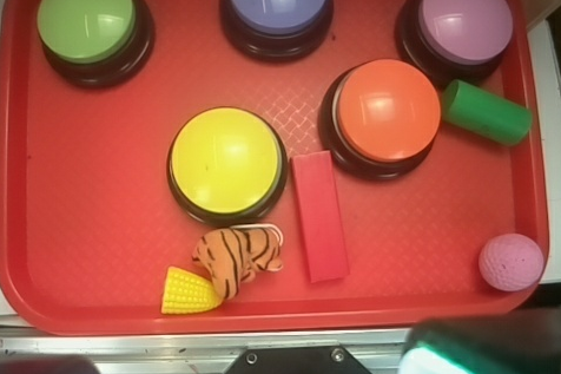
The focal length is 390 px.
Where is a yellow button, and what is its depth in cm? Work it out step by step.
Location: (225, 163)
Edge pixels: (227, 107), (227, 225)
Span in the image = 225 − 107 = 118 px
Real span ≈ 8.0 cm
Distance from the camera = focal length × real span ÷ span in the image = 390 × 8.0 ÷ 118 = 26.4 cm
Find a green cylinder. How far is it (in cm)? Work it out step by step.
Location: (487, 111)
Edge pixels: (477, 134), (493, 93)
Span in the image = √((493 − 477)² + (134 − 93)²) = 44 px
Real span ≈ 3.1 cm
Distance from the camera = focal length × real span ÷ span in the image = 390 × 3.1 ÷ 44 = 27.5 cm
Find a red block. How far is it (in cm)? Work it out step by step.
Location: (319, 216)
Edge pixels: (310, 154), (330, 280)
Span in the image = √((330 − 310)² + (280 − 154)²) = 128 px
Real span ≈ 9.1 cm
Distance from the camera = focal length × real span ÷ span in the image = 390 × 9.1 ÷ 128 = 27.7 cm
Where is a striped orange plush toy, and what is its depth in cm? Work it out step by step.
Location: (237, 255)
Edge pixels: (226, 228), (255, 275)
Span in the image = √((255 − 226)² + (275 − 228)²) = 55 px
Real span ≈ 3.7 cm
Distance from the camera = focal length × real span ÷ span in the image = 390 × 3.7 ÷ 55 = 26.2 cm
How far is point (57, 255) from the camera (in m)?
0.287
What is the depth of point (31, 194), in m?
0.289
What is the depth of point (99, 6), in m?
0.267
